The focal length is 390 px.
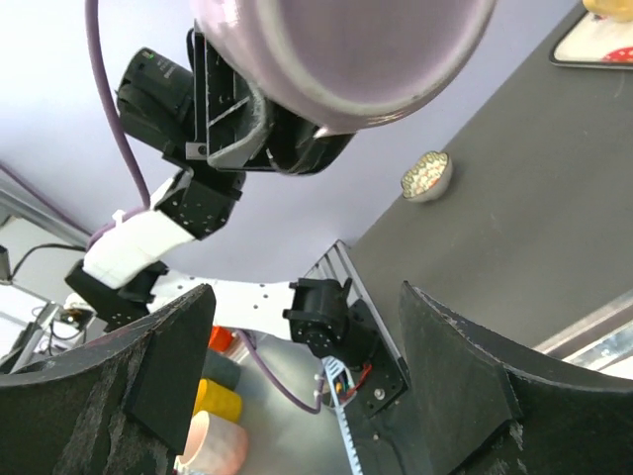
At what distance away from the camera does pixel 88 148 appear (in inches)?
25.88

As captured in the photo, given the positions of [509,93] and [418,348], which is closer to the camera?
[418,348]

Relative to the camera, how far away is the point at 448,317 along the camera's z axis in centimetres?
11.0

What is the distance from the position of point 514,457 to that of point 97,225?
79.9 cm

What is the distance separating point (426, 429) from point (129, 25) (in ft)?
2.229

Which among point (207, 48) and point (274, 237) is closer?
point (207, 48)

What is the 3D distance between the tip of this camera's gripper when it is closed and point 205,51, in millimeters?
179

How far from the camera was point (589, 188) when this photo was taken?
1.457 feet

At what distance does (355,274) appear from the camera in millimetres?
721

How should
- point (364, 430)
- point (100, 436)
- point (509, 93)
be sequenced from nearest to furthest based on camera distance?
point (100, 436) < point (364, 430) < point (509, 93)

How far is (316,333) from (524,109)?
0.481 m

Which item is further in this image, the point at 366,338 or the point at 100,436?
the point at 366,338

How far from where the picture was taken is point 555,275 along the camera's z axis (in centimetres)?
41.8

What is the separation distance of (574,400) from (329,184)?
73.6 centimetres

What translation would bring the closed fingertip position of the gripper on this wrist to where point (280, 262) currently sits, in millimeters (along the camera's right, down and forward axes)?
(-74, 27, 694)

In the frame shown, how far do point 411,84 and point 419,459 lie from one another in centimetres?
42.1

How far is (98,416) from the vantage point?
6.7 centimetres

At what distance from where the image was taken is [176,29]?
0.594 metres

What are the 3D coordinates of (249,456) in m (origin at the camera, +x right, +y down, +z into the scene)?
(-0.113, 0.366, 0.653)

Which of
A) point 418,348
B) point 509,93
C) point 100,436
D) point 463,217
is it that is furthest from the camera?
point 509,93

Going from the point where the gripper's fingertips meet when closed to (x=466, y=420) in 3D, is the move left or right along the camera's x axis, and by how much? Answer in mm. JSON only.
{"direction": "right", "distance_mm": 37}

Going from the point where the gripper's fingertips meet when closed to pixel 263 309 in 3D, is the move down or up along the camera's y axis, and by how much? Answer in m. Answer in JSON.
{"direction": "down", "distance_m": 0.069}

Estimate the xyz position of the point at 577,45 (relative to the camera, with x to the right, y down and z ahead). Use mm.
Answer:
(400, -300, 587)

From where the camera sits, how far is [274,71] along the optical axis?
103 mm

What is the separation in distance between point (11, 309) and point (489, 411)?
149.25 inches

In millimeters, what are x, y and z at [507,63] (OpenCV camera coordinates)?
(359, -331, 718)

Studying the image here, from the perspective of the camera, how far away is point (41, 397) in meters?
0.053
